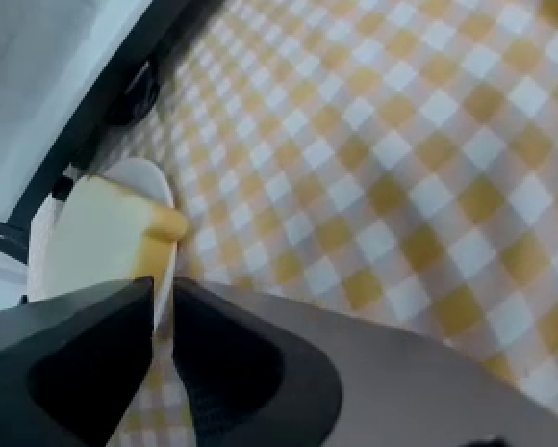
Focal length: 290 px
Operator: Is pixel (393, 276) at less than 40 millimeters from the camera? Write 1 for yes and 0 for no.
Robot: 0
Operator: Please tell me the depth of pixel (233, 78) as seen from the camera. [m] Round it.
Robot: Around 0.15 meters.
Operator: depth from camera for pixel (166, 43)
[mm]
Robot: It's roughly 207 millimeters from the lens.
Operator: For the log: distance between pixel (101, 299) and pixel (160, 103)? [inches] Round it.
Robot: My estimate is 7 inches.
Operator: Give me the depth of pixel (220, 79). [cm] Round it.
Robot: 16 centimeters, roughly.
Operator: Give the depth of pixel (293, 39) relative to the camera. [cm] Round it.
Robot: Estimated at 13 centimeters.
